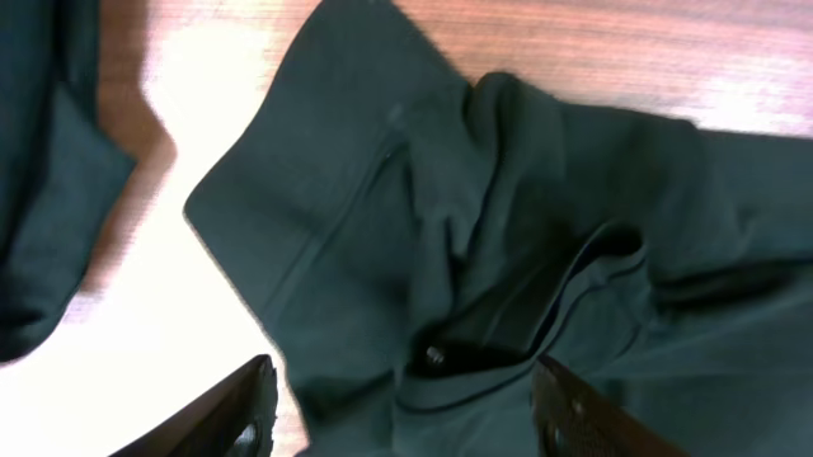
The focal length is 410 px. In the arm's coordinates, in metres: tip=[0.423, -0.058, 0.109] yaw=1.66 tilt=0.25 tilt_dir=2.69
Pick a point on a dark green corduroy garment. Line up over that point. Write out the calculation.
Dark green corduroy garment: pixel (452, 227)
Going straight down, the gripper lands at: (376, 244)
Gap right in the image ≈ 0.037 m
Gap up in the image ≈ 0.009 m
Image right, in the arm's axes = (cos(yaw), sin(yaw)) = (cos(1.66), sin(1.66)) = (-0.089, 0.996)
Image up, in the arm's axes = (-sin(yaw), cos(yaw)) = (-0.996, -0.089)
Move = gap right × image right + gap up × image up = 0.037 × (-0.089, 0.996) + 0.009 × (-0.996, -0.089) = (-0.012, 0.036) m
New position = tip + move = (0.423, -0.058) + (-0.012, 0.036) = (0.411, -0.022) m
Distance to move = √((-0.012)² + 0.036²) = 0.038 m
Lined up already (within 0.02 m)? 0.038 ≥ 0.02, so no
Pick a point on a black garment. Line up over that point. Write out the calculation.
Black garment: pixel (64, 166)
Going straight down, the gripper lands at: (376, 244)
Gap right in the image ≈ -0.118 m
Gap up in the image ≈ 0.040 m
Image right, in the arm's axes = (cos(yaw), sin(yaw)) = (cos(1.66), sin(1.66)) = (-0.089, 0.996)
Image up, in the arm's axes = (-sin(yaw), cos(yaw)) = (-0.996, -0.089)
Move = gap right × image right + gap up × image up = -0.118 × (-0.089, 0.996) + 0.040 × (-0.996, -0.089) = (-0.029, -0.121) m
New position = tip + move = (0.423, -0.058) + (-0.029, -0.121) = (0.394, -0.179) m
Distance to move = √((-0.029)² + (-0.121)²) = 0.124 m
Lined up already (within 0.02 m)? 0.124 ≥ 0.02, so no
